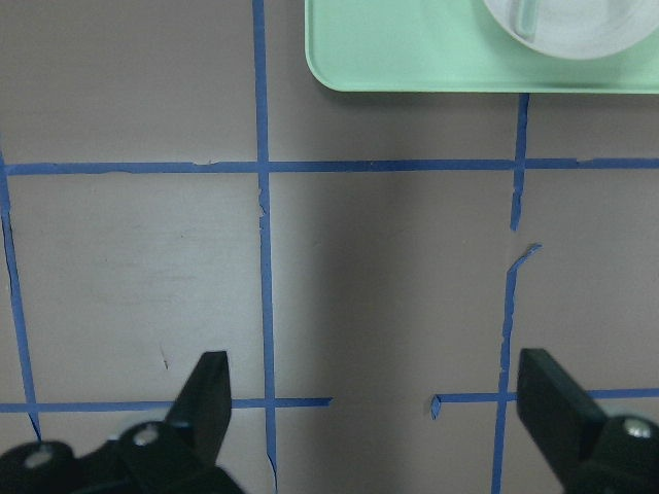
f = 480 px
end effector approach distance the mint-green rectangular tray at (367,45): 0.301 m
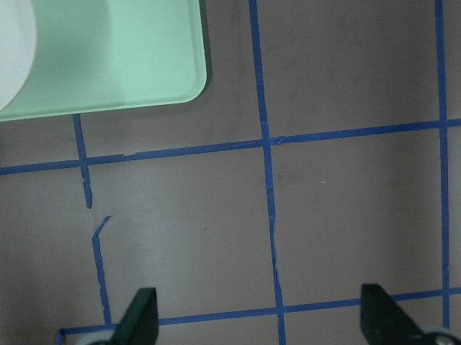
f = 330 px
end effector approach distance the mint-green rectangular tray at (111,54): 0.280 m
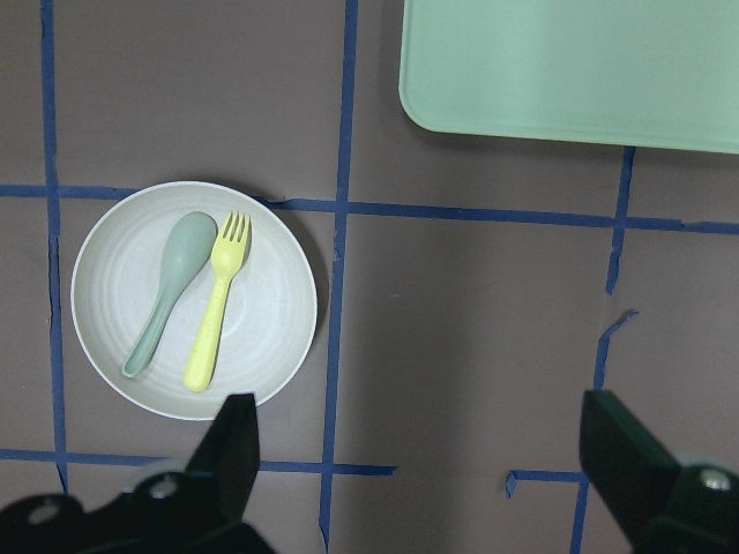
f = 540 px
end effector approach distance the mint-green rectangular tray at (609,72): 0.317 m
